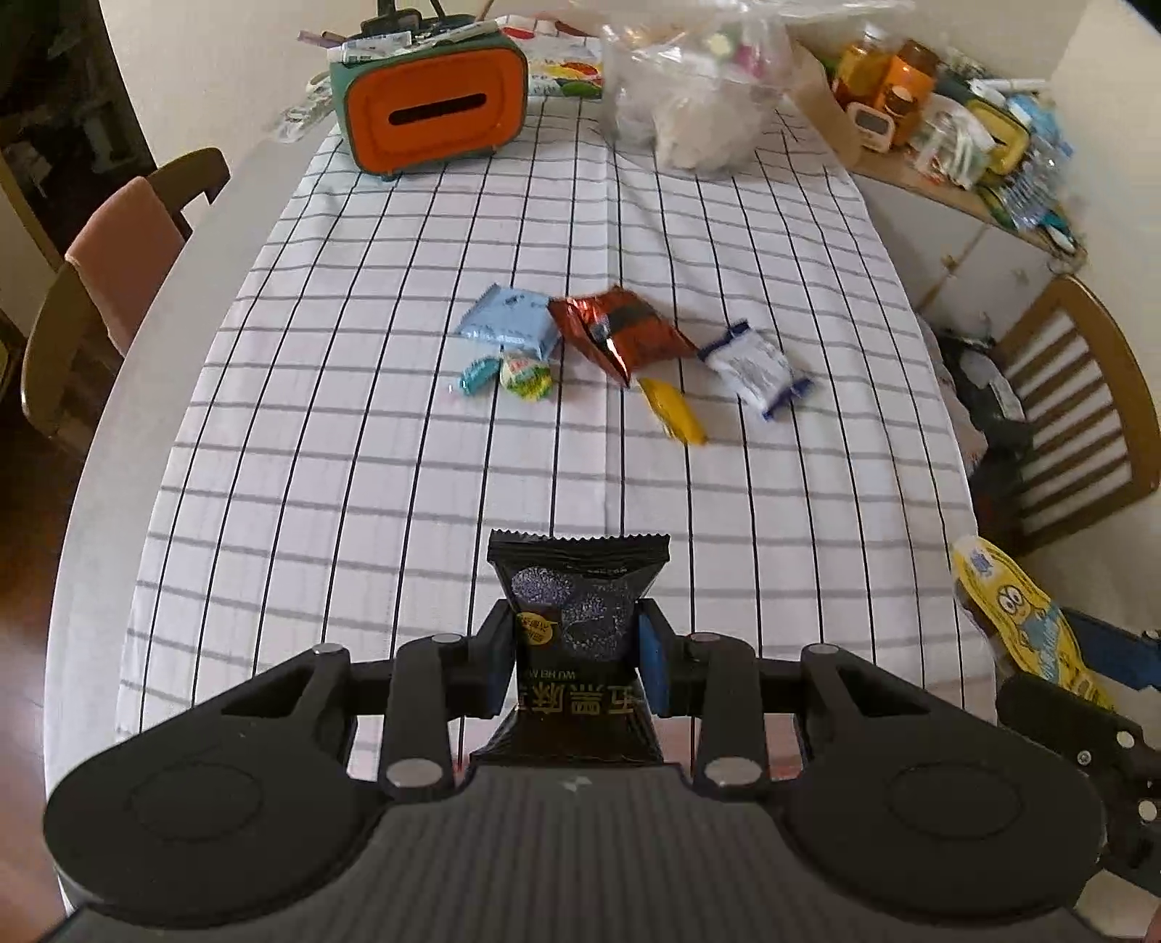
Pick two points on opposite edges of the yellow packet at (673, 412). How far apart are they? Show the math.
Physical span ~ 5.4 cm
Endpoints: (653, 379), (693, 444)
Apparent span = sqrt((693 - 653)**2 + (444 - 379)**2) = 76 px
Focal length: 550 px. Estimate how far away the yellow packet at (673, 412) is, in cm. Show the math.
Depth = focal length * physical span / apparent span = 550 * 5.4 / 76 = 39.1 cm
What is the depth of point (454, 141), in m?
0.478
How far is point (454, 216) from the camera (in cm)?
47.7
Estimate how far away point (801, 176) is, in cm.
57.7
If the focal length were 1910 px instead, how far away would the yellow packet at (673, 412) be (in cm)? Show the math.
Depth = focal length * physical span / apparent span = 1910 * 5.4 / 76 = 135.7 cm
